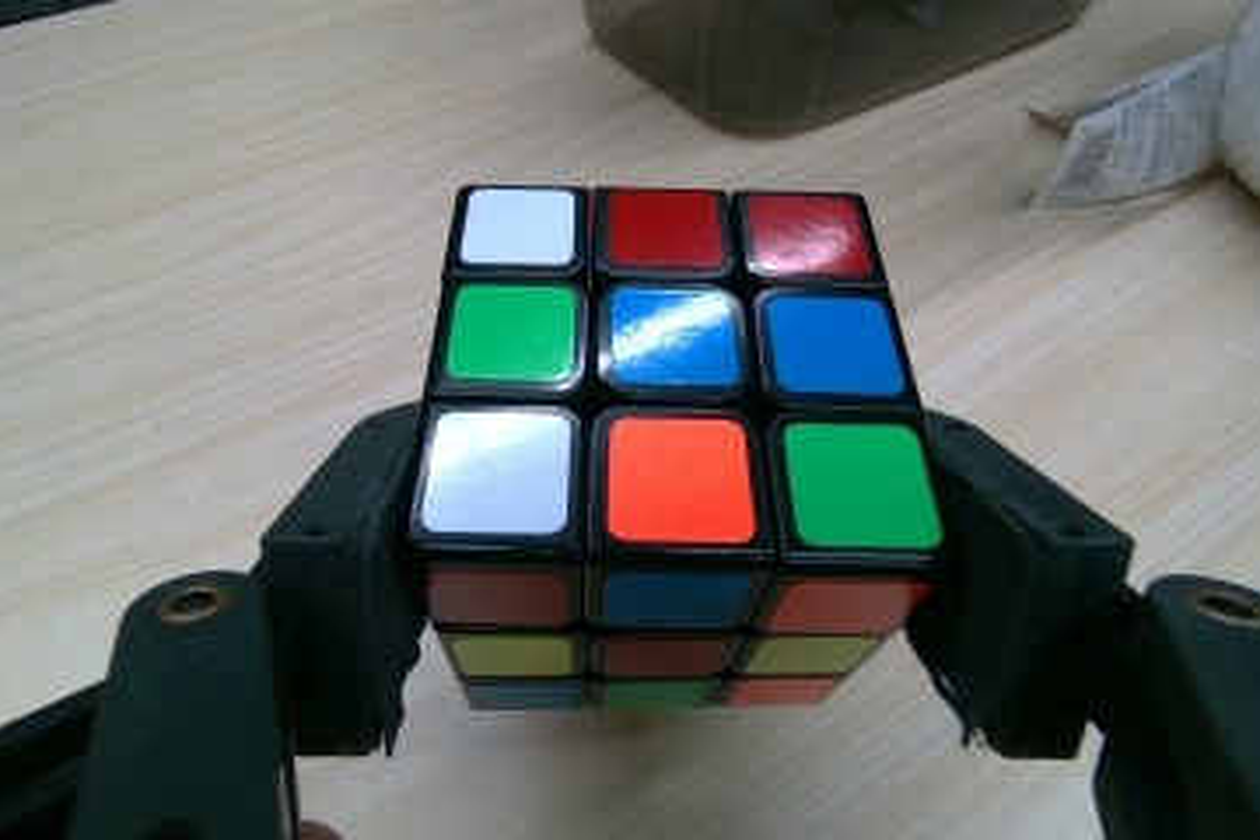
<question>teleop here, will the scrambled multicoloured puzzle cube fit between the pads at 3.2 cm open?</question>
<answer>no</answer>
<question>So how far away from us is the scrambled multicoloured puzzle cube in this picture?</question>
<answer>about 7.3 cm</answer>
